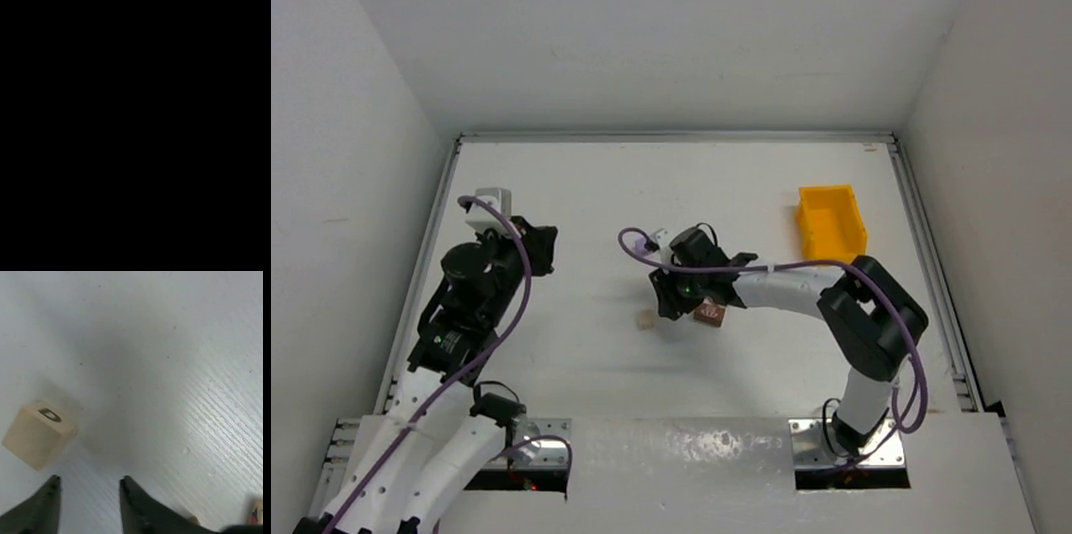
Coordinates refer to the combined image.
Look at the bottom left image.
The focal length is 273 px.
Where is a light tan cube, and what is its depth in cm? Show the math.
Position in the image: (39, 436)
Edges: (16, 416), (58, 448)
Span in pixels = sqrt((58 - 16)**2 + (448 - 416)**2) = 53 px
True span ~ 3.1 cm
Depth = focal length * true span / span in pixels = 273 * 3.1 / 53 = 16.0 cm
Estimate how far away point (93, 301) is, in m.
0.16
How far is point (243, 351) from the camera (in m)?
0.15
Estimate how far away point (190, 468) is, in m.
0.17
